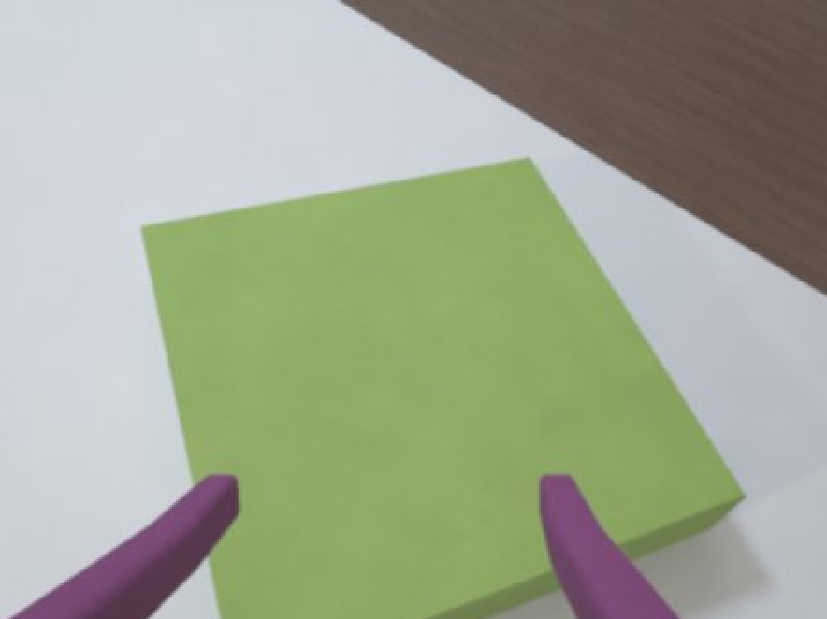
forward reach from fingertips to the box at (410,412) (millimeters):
137
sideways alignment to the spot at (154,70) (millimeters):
left by 184
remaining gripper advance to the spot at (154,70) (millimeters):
340
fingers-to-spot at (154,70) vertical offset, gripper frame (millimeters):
up by 139
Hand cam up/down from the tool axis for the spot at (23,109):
up
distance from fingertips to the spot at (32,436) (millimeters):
230
